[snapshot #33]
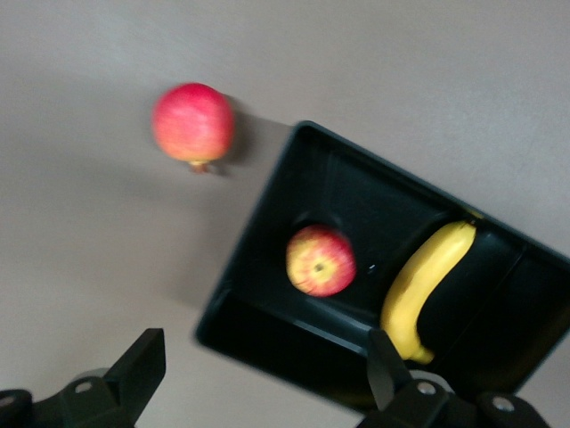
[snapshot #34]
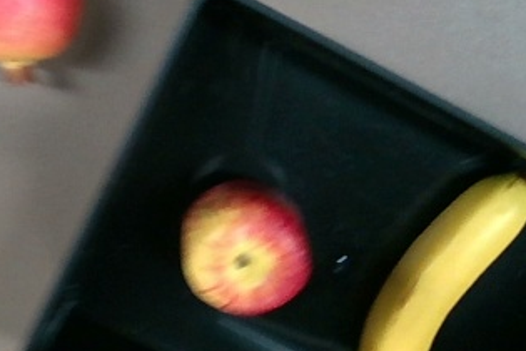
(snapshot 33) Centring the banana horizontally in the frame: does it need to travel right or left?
left

